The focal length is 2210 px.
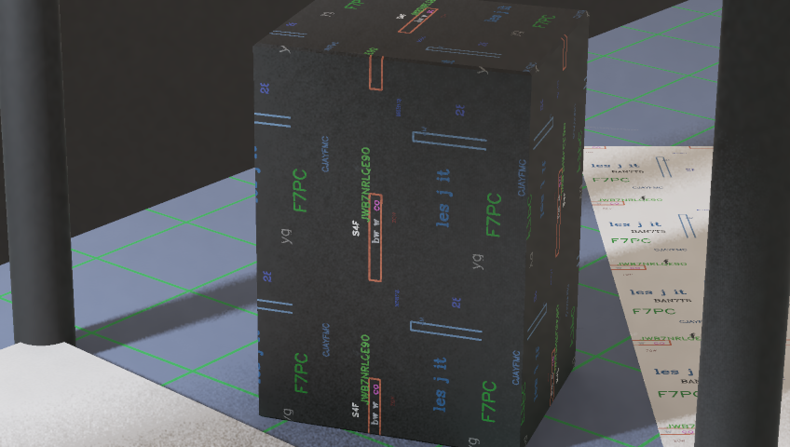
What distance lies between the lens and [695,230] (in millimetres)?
844

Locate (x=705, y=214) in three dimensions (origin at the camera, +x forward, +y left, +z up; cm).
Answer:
(85.9, -12.1, 0.3)

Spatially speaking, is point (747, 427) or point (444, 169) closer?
point (747, 427)

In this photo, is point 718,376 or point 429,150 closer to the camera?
point 718,376

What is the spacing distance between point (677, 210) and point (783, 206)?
0.354 meters

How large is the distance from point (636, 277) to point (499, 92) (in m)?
0.190

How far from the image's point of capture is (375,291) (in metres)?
0.664

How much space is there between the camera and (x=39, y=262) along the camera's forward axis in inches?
28.07

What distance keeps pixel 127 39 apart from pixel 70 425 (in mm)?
3221

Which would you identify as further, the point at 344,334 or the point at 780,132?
the point at 344,334

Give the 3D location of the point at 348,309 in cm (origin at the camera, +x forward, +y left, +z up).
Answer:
(66.9, 1.4, -2.6)

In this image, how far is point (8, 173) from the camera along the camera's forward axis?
0.705 metres

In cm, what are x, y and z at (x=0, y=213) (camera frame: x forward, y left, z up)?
(306.7, 54.6, 1.4)

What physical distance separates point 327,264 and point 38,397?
102 millimetres

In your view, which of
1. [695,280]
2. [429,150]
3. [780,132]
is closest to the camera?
[780,132]

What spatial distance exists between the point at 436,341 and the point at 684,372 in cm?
10.4

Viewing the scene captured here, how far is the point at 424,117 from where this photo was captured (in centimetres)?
63.9

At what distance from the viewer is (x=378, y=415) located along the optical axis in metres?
0.679

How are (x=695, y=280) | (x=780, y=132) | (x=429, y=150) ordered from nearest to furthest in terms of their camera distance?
(x=780, y=132), (x=429, y=150), (x=695, y=280)

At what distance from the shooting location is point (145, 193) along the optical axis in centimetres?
314.6

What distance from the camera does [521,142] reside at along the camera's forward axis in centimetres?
63.2

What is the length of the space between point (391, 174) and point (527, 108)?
0.048 m

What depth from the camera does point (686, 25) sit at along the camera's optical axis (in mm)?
1103
